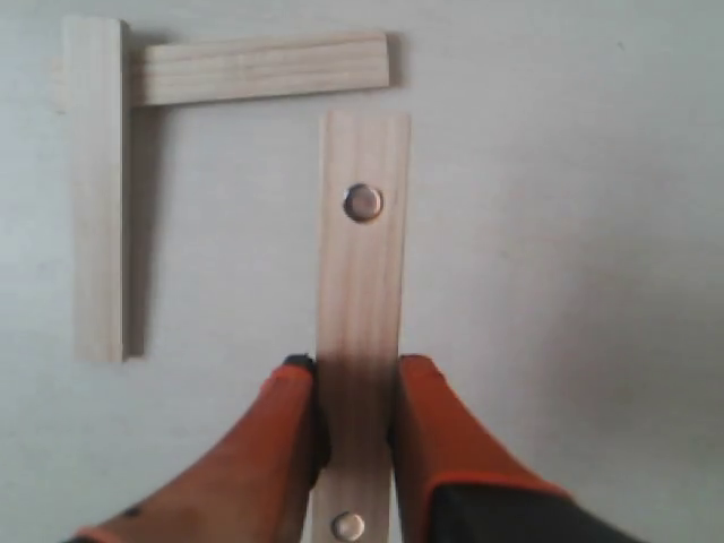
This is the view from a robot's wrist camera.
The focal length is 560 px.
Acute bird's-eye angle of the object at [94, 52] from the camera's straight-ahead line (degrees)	1 degree
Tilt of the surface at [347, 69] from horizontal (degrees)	12 degrees
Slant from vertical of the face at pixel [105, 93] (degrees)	84 degrees
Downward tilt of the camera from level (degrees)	83 degrees
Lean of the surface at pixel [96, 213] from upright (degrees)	39 degrees
